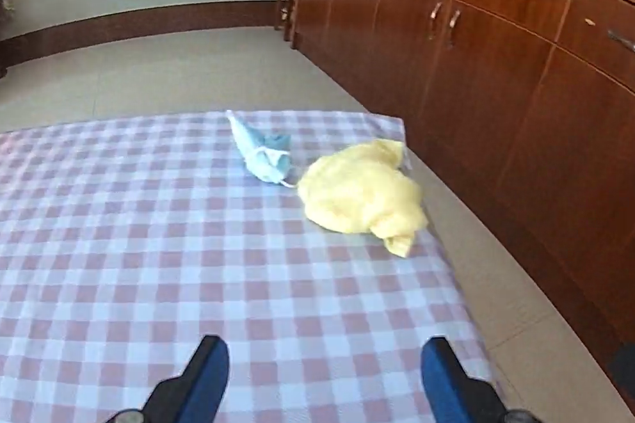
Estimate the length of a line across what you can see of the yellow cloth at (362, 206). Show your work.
Real size ≈ 8.2 cm
Edges: (315, 222), (420, 187)
Apparent size = √((420 - 315)² + (222 - 187)²) = 111 px
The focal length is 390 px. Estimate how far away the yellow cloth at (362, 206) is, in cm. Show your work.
Distance from the camera = focal length · real size / apparent size = 390 · 8.2 / 111 = 28.8 cm
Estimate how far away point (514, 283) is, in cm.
91.5
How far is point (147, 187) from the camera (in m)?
0.308
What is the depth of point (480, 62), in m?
0.909
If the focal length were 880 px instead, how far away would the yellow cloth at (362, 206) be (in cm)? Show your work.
Distance from the camera = focal length · real size / apparent size = 880 · 8.2 / 111 = 65.0 cm
